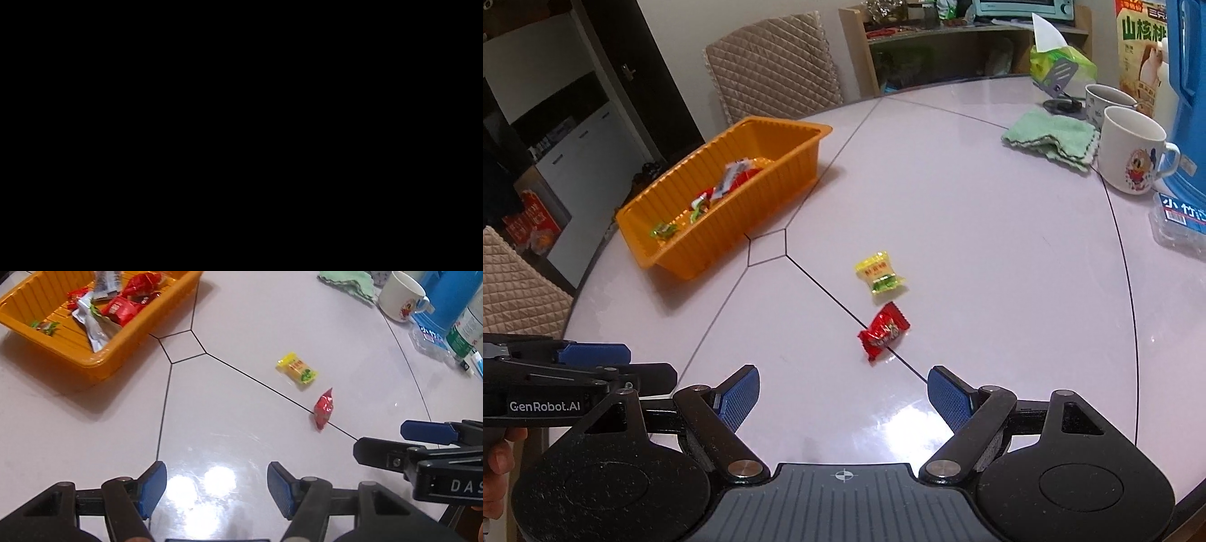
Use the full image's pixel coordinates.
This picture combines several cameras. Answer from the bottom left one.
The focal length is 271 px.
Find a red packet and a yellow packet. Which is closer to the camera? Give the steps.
Red packet: at (324, 409), depth ~ 27.2 cm
Yellow packet: at (296, 370), depth ~ 30.8 cm
Compare the depths: 27.2 < 30.8
Closer: red packet
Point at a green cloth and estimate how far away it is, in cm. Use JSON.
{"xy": [347, 278], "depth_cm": 45.5}
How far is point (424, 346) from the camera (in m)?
0.396
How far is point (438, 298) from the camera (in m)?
0.400
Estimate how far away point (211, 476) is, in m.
0.241
